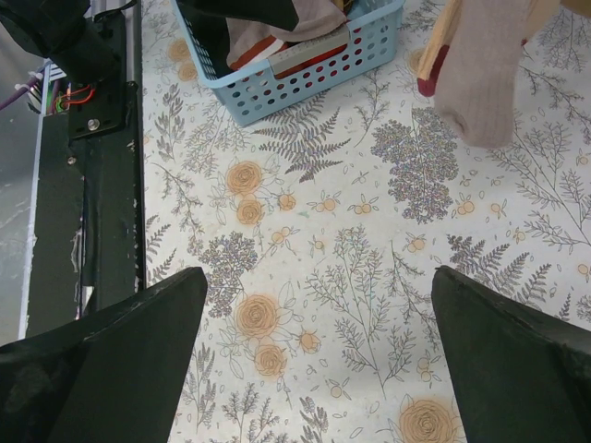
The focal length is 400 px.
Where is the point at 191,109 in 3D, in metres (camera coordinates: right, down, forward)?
(-0.122, -0.133, 0.481)

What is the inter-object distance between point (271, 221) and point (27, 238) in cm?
27.8

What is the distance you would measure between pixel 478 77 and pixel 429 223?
0.528 ft

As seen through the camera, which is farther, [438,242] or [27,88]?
[27,88]

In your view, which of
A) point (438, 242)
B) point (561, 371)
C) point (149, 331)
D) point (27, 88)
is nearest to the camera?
point (561, 371)

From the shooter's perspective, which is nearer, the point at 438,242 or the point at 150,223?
the point at 438,242

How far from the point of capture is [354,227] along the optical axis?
1.265ft

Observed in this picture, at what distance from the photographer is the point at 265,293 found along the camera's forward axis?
380 mm

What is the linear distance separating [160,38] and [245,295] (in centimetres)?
37.2

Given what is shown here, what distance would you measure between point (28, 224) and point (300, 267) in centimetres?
31.9

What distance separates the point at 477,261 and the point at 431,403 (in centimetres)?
12.9

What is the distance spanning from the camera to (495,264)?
0.345 meters

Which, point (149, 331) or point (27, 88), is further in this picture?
point (27, 88)

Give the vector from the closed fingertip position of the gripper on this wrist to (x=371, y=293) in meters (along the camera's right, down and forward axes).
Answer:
(0.061, 0.045, 0.210)

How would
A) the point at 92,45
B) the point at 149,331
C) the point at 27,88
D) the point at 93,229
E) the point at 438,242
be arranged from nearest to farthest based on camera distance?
the point at 149,331
the point at 438,242
the point at 93,229
the point at 92,45
the point at 27,88

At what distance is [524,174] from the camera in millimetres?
369

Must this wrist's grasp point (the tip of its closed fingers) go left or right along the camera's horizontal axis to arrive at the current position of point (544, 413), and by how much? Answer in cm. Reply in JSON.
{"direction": "right", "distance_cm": 3.9}

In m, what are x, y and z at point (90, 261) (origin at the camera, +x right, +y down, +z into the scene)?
(-0.214, 0.042, 0.429)

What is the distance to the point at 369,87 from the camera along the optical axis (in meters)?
0.441

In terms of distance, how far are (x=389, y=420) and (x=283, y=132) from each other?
301mm

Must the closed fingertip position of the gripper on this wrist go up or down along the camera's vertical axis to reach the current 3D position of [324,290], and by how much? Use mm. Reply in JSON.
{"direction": "down", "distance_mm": 44}

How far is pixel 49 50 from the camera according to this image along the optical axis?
1.451 ft

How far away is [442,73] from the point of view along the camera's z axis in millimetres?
273

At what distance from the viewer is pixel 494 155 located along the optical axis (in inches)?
15.04

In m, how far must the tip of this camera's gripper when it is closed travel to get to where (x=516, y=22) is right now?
0.178

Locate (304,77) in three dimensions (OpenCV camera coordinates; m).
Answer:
(0.010, -0.149, 0.414)

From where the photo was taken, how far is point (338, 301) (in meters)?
0.363
